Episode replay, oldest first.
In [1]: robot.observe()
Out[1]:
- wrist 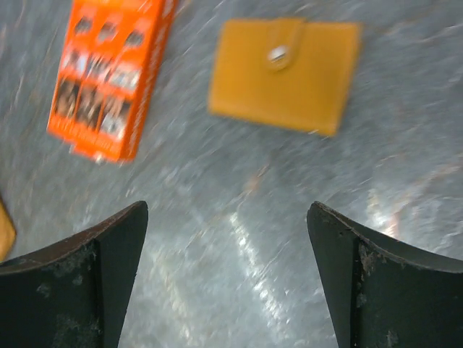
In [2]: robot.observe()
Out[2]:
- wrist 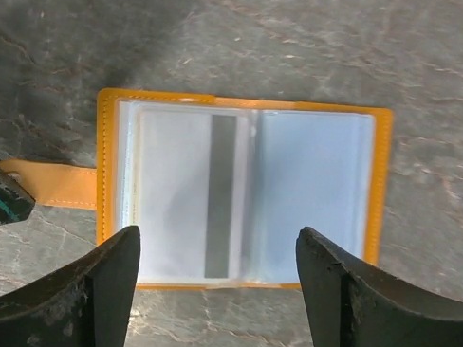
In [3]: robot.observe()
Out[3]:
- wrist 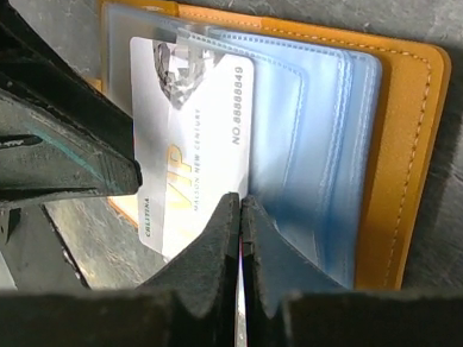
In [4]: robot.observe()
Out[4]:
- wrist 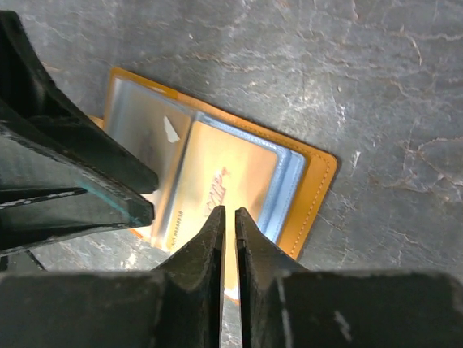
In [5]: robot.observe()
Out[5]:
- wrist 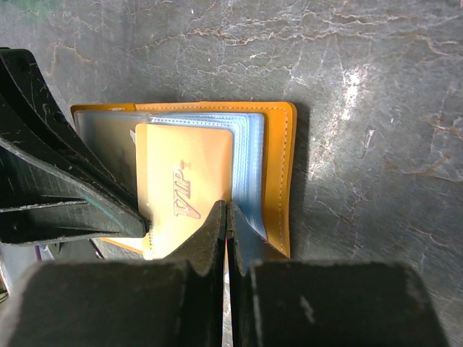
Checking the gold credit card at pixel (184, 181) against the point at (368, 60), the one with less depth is the point at (368, 60).
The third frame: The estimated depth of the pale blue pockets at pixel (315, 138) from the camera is 12 centimeters.
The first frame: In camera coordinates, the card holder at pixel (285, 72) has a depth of 21 centimeters.
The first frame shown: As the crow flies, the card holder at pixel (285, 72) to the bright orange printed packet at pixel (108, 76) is 16 centimeters.
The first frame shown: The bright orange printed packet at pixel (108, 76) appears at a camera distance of 26 centimeters.
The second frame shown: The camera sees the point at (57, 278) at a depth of 9 centimeters.
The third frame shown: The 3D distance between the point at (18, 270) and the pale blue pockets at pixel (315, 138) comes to 34 centimeters.
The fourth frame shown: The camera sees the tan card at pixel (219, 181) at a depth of 18 centimeters.
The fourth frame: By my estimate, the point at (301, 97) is 16 centimeters from the camera.
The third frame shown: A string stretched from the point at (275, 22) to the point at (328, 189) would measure 5 centimeters.
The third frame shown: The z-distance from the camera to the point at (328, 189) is 12 centimeters.
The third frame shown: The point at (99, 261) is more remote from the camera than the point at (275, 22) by 14 centimeters.
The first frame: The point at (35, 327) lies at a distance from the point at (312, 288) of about 21 centimeters.
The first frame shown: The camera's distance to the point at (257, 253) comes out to 25 centimeters.
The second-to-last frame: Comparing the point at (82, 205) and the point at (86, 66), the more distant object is the point at (86, 66).
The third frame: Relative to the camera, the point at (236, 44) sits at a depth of 14 centimeters.
